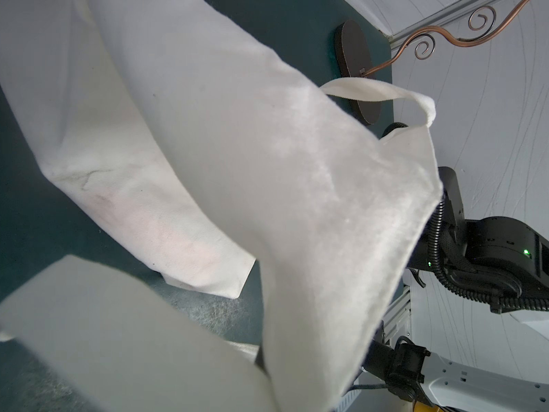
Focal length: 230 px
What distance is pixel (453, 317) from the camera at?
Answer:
65.4 centimeters
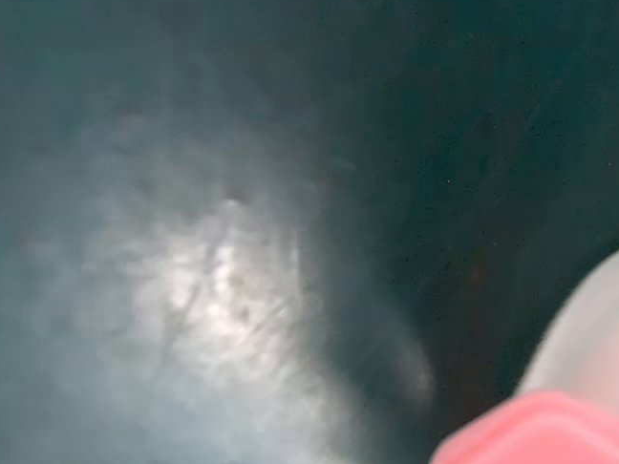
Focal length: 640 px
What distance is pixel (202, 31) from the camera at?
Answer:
8.6 centimeters
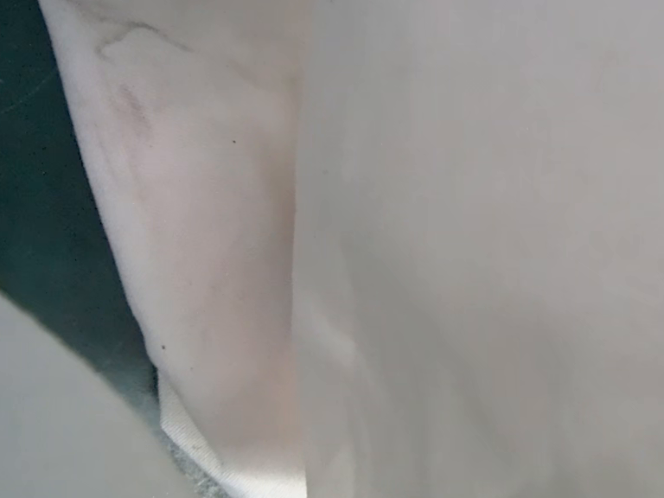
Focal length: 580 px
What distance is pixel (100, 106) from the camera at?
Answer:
21.8 centimeters
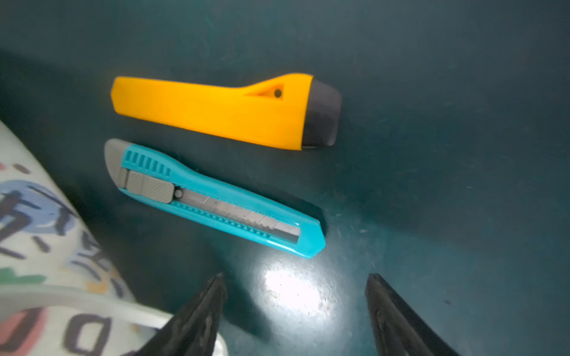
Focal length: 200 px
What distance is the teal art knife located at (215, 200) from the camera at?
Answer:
13.3 centimeters
